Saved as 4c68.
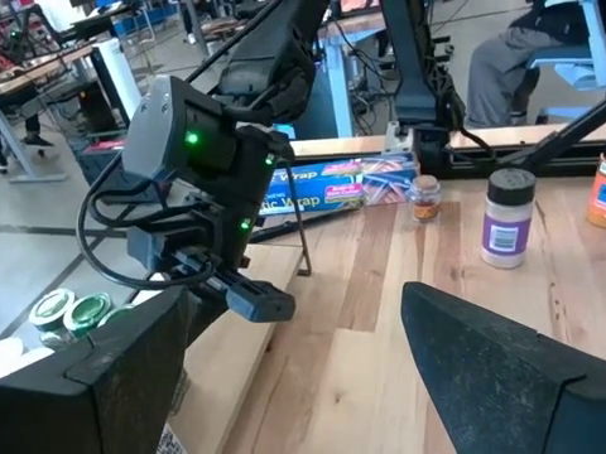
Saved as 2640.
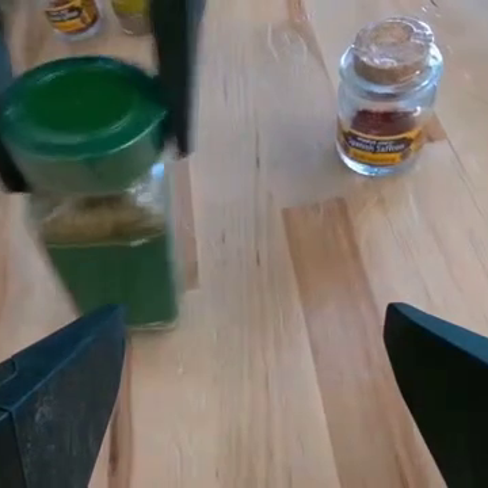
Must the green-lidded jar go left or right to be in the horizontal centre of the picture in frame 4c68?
right
